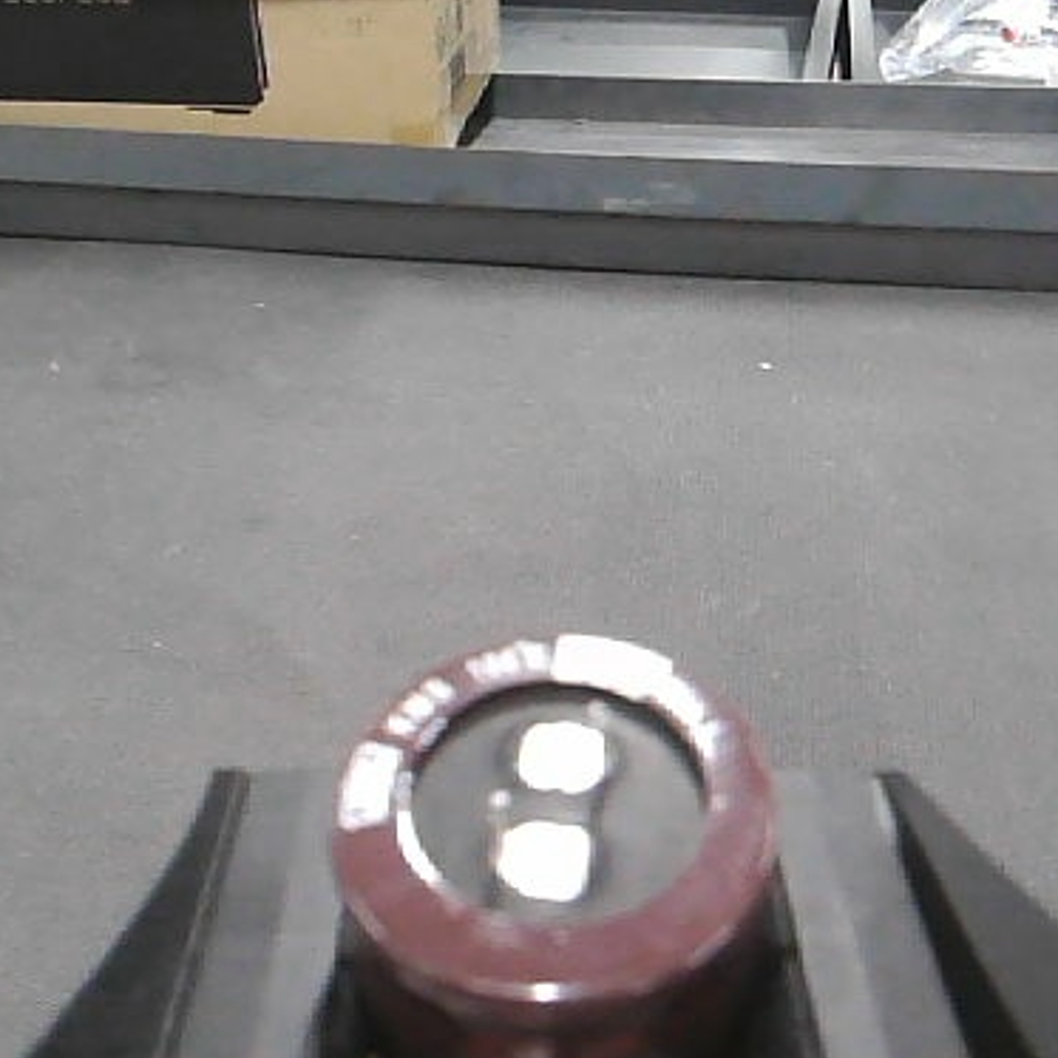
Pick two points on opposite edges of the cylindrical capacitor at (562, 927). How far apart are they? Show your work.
True size ≈ 2.7 cm
Opposite edges: (353, 927), (761, 927)
Size in pixels = 761 - 353 = 408 px
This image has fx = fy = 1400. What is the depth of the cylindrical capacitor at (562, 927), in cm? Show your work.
Depth = focal length * true size / size in pixels = 1400 * 2.7 / 408 = 9.3 cm
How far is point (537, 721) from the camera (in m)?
0.106
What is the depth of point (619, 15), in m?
1.725
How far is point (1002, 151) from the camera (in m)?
1.017
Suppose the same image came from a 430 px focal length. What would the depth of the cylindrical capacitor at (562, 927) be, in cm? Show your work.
Depth = focal length * true size / size in pixels = 430 * 2.7 / 408 = 2.8 cm
